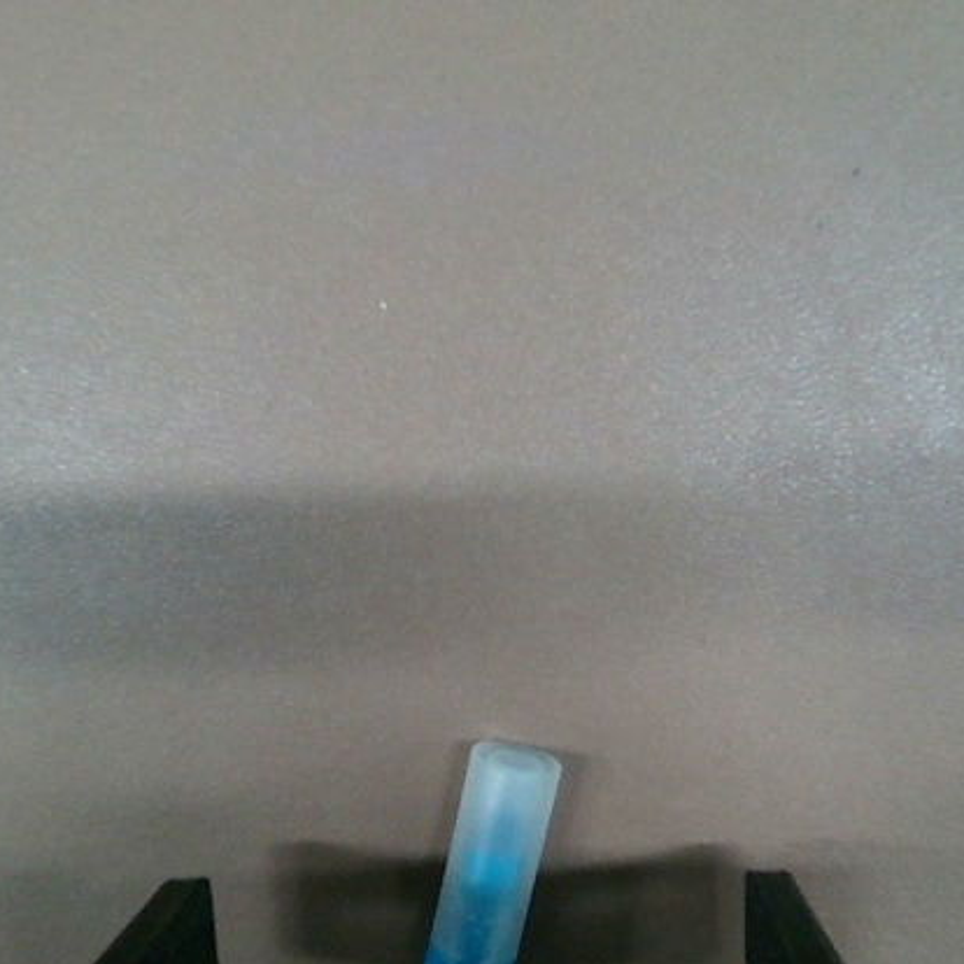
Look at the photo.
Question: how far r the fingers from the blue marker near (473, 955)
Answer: 1.6 centimeters.

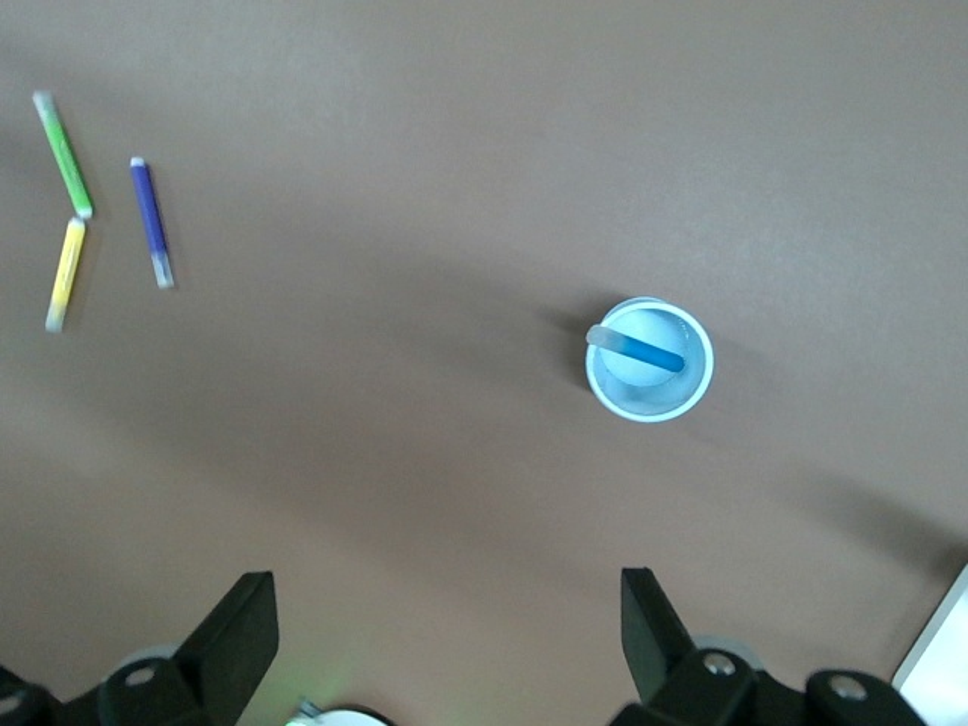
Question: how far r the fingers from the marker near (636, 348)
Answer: 32.2 centimeters.

